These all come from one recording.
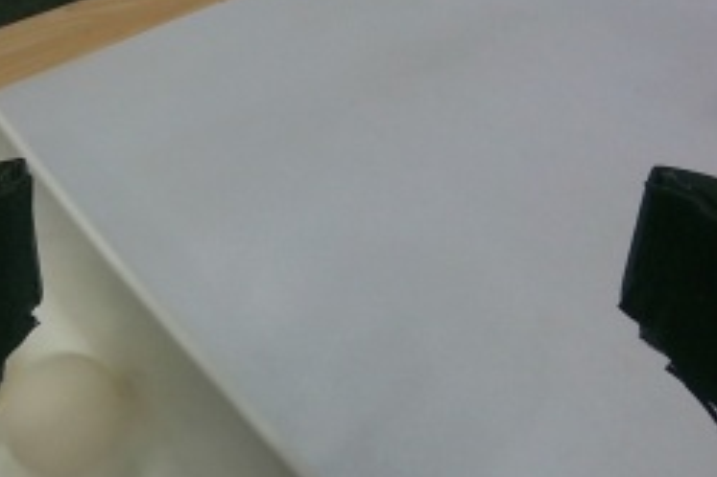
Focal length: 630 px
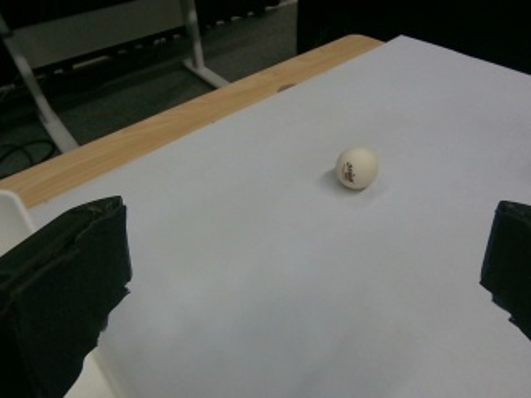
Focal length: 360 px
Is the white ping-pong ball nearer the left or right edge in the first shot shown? left
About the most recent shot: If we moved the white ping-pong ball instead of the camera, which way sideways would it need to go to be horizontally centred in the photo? left
